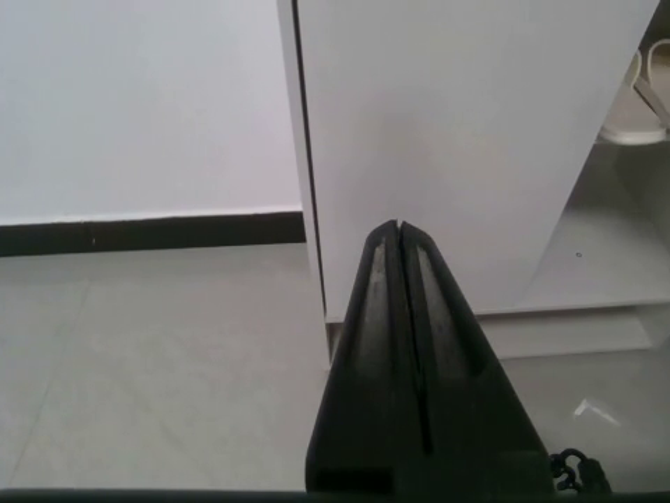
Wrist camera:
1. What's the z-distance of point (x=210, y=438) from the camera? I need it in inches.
21.1 in
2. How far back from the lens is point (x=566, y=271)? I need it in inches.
20.3 in
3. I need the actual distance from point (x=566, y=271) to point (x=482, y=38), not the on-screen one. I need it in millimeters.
347 mm
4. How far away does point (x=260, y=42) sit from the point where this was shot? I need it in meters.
0.498 m
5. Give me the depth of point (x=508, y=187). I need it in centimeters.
35.1 cm
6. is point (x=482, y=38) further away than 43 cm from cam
no
